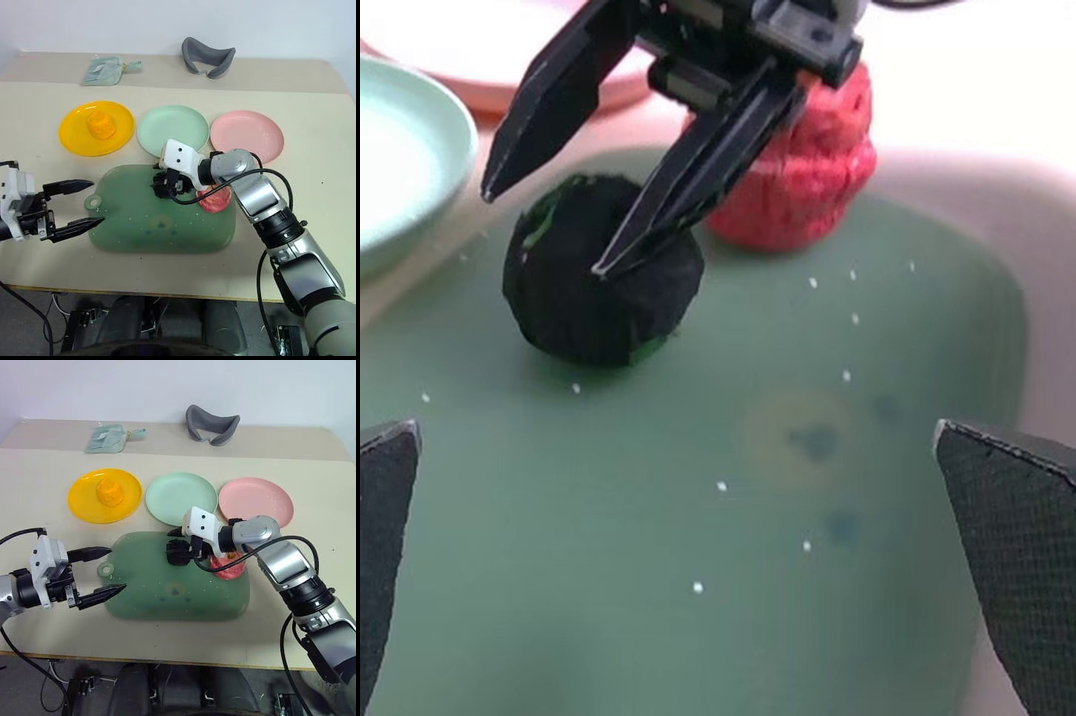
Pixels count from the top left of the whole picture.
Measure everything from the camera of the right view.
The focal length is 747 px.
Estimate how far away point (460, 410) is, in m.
0.23
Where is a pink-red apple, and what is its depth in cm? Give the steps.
Pixel: (794, 183)
Opposite edges: (750, 249), (872, 98)
Apparent size = sqrt((872 - 750)^2 + (249 - 98)^2) = 194 px
Actual size ≈ 6.8 cm
Distance = focal length * actual size / apparent size = 747 * 6.8 / 194 = 26.2 cm
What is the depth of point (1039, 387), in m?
0.25
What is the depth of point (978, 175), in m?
0.36
